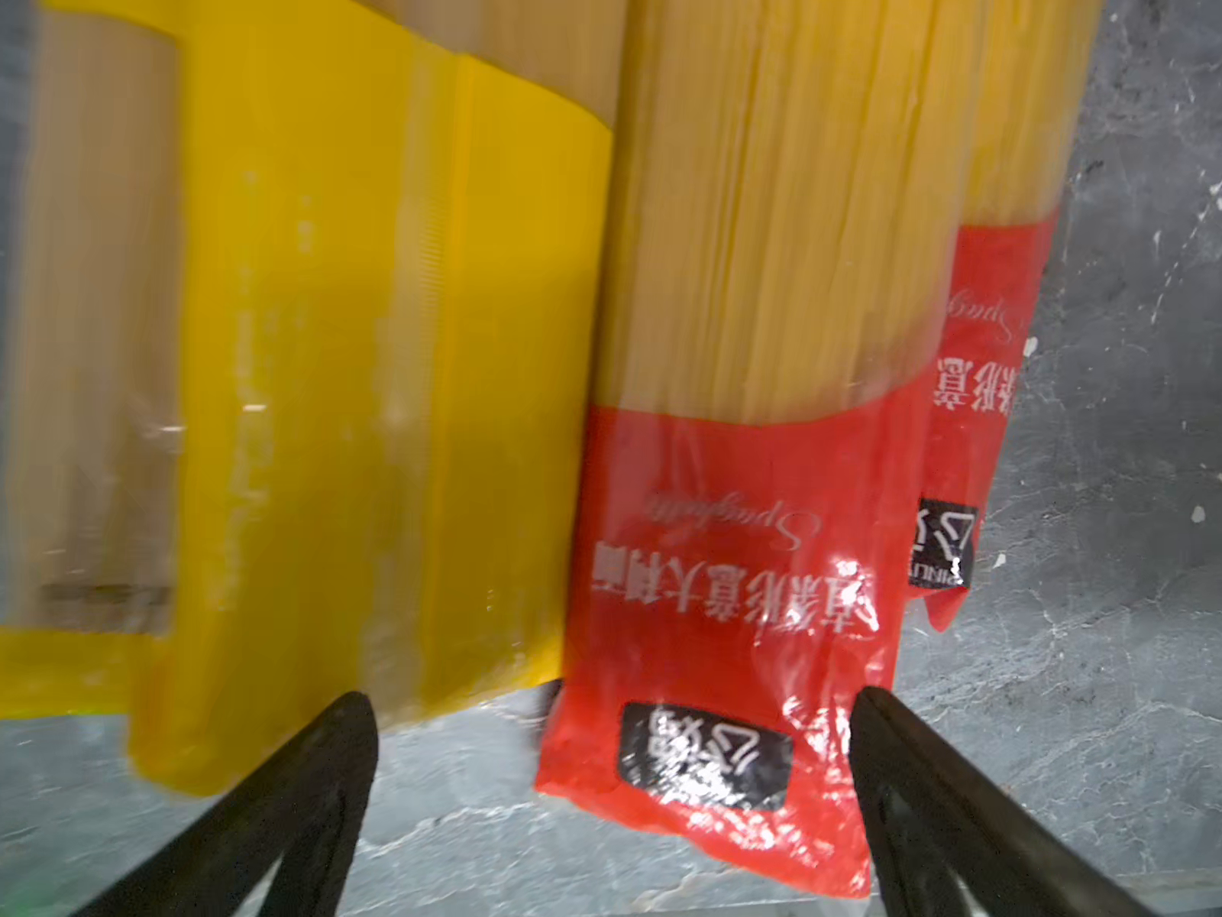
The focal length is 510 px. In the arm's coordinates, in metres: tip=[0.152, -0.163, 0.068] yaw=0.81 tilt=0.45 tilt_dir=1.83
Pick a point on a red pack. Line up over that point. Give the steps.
Red pack: pixel (1000, 253)
Going straight down, the gripper lands at: (583, 649)
Offset right in the picture: about 0.103 m
Offset up in the picture: about 0.092 m
Picture right, in the arm's axes = (cos(yaw), sin(yaw)) = (cos(0.81), sin(0.81)) = (0.689, 0.724)
Picture up, in the arm's axes = (-sin(yaw), cos(yaw)) = (-0.724, 0.689)
Move = offset right * picture right + offset up * picture up = 0.103 * (0.689, 0.724) + 0.092 * (-0.724, 0.689) = (0.004, 0.138) m
Goal = tip + move = (0.152, -0.163) + (0.004, 0.138) = (0.156, -0.025) m
Distance to move = sqrt(0.004^2 + 0.138^2) = 0.138 m
Lined up to begin with (within 0.02 m)? 0.138 >= 0.02, so no
